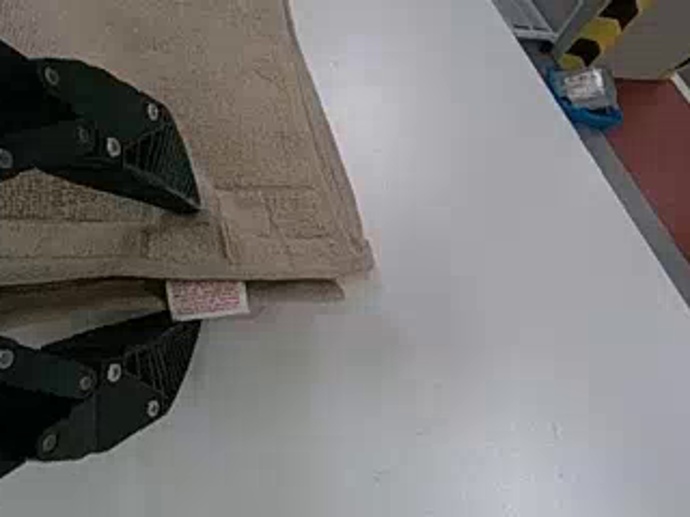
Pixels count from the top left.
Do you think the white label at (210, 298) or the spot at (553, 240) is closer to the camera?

the white label at (210, 298)

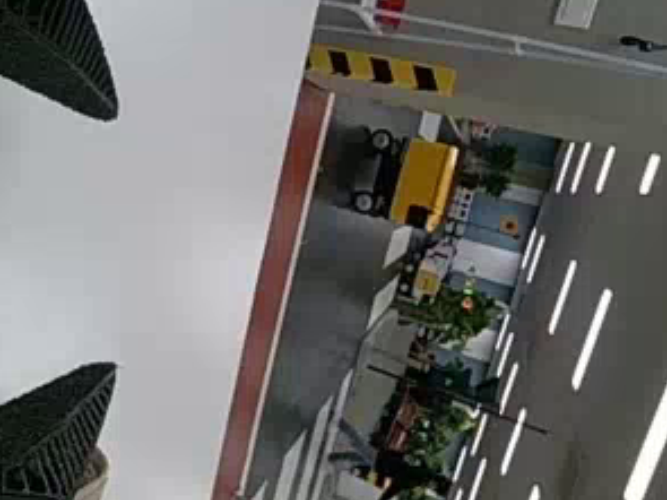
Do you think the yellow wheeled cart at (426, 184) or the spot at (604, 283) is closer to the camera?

the yellow wheeled cart at (426, 184)

